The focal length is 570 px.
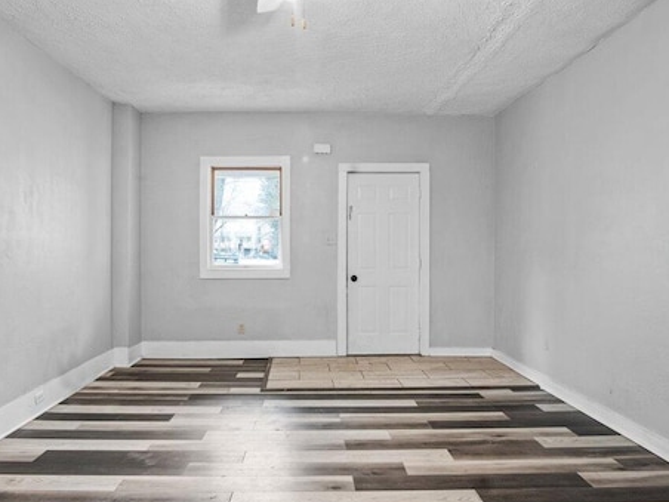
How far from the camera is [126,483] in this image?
2.84 m

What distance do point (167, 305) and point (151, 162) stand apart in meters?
1.57

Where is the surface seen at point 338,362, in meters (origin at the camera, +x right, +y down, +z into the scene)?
(0.03, 1.16, 5.96)

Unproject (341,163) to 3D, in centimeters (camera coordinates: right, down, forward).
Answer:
(7, -96, 628)

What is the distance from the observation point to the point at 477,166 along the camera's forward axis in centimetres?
637

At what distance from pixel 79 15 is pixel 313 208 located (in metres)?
3.21

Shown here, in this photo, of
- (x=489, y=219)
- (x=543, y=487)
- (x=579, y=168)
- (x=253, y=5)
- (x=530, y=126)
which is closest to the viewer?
(x=543, y=487)

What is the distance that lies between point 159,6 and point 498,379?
13.3 ft

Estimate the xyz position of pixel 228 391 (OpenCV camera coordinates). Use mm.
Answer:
(-877, 1162, 4706)

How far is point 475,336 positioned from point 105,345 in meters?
3.87

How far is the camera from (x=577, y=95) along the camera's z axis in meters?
4.39

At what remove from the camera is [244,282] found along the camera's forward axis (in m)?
6.24

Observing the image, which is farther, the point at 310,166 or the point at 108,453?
the point at 310,166

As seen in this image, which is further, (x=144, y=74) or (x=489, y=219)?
(x=489, y=219)

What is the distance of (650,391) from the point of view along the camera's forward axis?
3.45 metres

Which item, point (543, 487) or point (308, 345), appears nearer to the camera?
point (543, 487)

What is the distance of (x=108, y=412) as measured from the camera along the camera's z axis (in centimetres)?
406

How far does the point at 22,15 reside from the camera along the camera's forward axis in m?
3.54

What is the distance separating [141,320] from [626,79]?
5.00m

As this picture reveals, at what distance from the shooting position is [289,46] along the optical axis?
164 inches

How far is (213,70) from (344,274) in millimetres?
2607

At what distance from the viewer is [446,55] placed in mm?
4387

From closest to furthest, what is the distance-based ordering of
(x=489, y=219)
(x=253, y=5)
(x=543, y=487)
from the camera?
(x=543, y=487)
(x=253, y=5)
(x=489, y=219)
